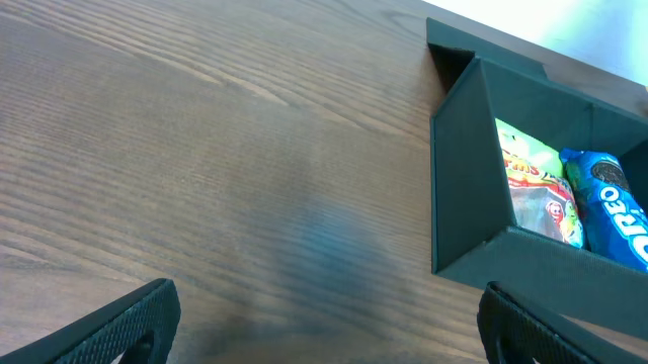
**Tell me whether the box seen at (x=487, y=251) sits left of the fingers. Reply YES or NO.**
NO.

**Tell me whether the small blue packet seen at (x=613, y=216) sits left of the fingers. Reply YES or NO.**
NO.

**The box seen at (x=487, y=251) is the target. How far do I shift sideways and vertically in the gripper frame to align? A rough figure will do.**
Go 0.10 m right and 0.05 m down.

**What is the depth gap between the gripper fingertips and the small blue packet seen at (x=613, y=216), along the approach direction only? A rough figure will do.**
It's 0.16 m.

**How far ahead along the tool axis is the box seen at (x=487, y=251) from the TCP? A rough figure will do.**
0.09 m forward.

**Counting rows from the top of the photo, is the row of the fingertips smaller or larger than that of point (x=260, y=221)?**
The row number is larger for the fingertips.

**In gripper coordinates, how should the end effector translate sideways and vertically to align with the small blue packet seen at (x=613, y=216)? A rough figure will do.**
It's 0.24 m right and 0.08 m down.

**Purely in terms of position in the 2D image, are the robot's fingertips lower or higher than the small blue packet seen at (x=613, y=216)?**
The robot's fingertips are lower in the 2D image.

